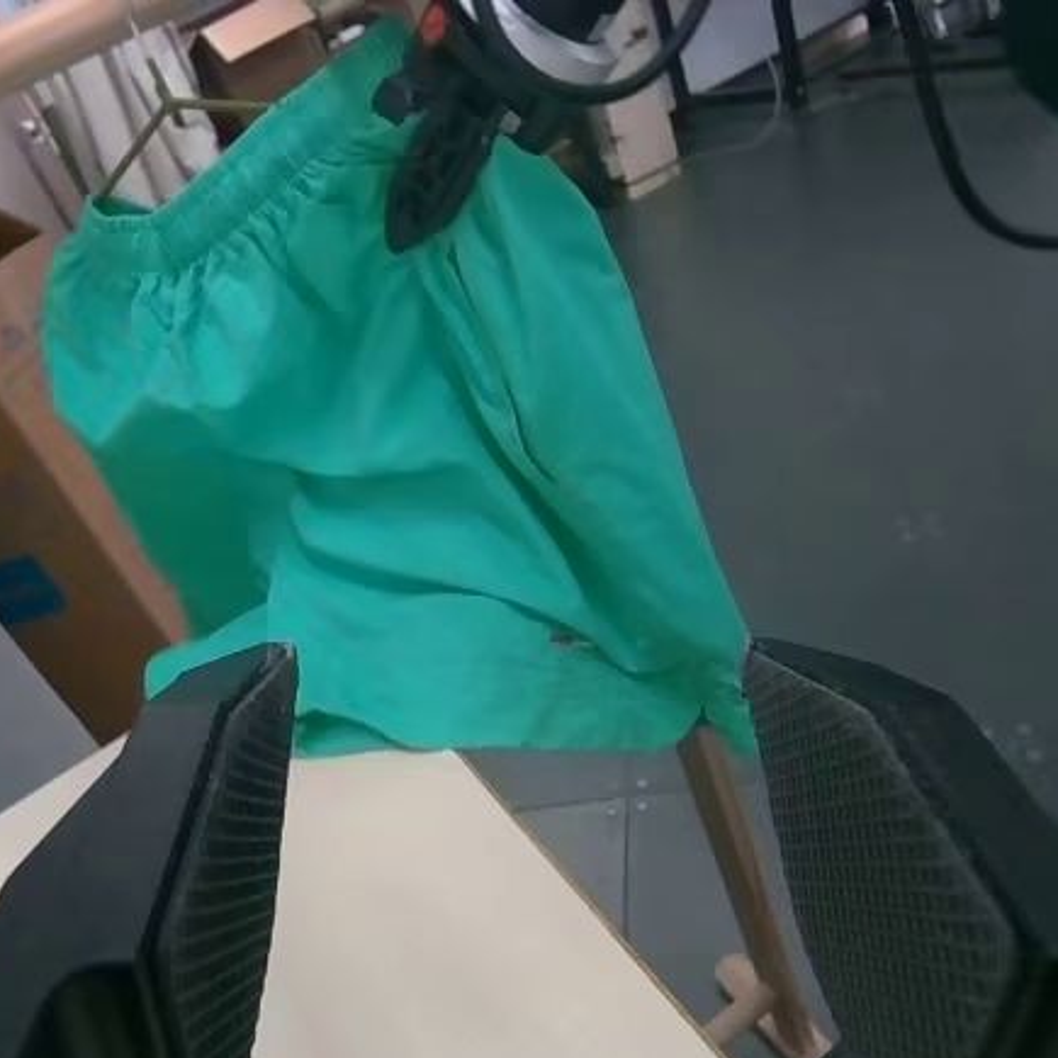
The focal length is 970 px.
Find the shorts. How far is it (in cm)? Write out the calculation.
Position in the image: (397, 465)
Edges: (258, 122), (476, 749)
Apparent span = √((476 − 258)² + (749 − 122)²) = 664 px
Physical span ≈ 26.9 cm
Depth = focal length × physical span ÷ apparent span = 970 × 26.9 ÷ 664 = 39.3 cm
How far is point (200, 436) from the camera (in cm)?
41.4
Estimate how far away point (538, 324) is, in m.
0.379
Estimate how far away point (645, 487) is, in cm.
39.4
